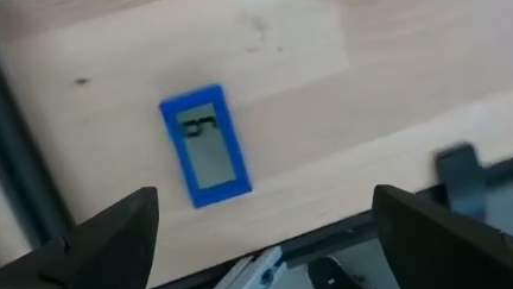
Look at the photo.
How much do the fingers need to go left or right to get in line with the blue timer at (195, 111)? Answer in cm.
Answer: left 2.8
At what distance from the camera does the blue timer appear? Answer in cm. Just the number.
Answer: 20.5
